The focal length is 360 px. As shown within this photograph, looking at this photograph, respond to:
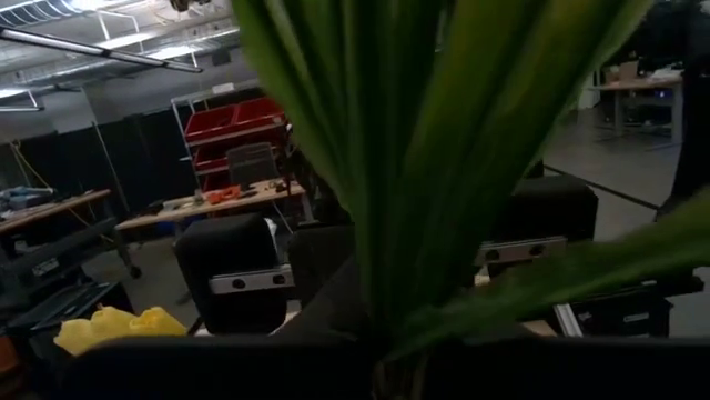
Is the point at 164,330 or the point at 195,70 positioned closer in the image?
the point at 164,330

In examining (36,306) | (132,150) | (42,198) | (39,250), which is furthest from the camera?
(132,150)

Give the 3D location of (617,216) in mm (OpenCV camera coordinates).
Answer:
(2166, 107, 2965)

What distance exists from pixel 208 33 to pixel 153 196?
78.53 inches

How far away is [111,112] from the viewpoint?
168.14 inches

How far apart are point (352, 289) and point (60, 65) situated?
5.560 m

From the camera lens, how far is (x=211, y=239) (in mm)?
164

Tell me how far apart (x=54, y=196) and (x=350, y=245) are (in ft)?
14.473

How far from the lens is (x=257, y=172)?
3384 mm

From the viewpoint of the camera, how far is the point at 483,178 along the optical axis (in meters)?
0.066

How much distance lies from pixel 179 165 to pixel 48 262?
1438mm

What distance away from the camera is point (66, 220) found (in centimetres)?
324.3

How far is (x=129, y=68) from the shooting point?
4.202 meters

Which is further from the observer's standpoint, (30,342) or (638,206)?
(638,206)

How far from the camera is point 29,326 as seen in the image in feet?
6.286

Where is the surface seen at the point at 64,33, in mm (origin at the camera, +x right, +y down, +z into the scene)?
(-3002, -1736, 3649)

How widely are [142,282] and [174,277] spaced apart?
1.037 ft

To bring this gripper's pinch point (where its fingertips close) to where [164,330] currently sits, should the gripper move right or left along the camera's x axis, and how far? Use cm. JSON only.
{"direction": "left", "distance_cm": 17.4}

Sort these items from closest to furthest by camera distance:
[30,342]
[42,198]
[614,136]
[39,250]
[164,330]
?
[164,330] → [30,342] → [39,250] → [42,198] → [614,136]

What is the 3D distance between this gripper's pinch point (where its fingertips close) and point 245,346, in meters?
0.078

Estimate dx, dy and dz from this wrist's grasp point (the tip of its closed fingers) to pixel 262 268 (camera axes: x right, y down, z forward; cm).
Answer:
(-5.7, 1.3, 6.9)

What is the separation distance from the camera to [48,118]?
4197 millimetres

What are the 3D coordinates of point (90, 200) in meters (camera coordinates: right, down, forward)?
(-2.466, -0.025, 3.284)

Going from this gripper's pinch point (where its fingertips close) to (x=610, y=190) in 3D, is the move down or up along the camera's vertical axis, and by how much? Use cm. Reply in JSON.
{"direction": "up", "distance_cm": 13.9}

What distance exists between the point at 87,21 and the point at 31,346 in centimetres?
337.0

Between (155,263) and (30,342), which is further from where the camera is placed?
(155,263)

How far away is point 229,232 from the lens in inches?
6.53
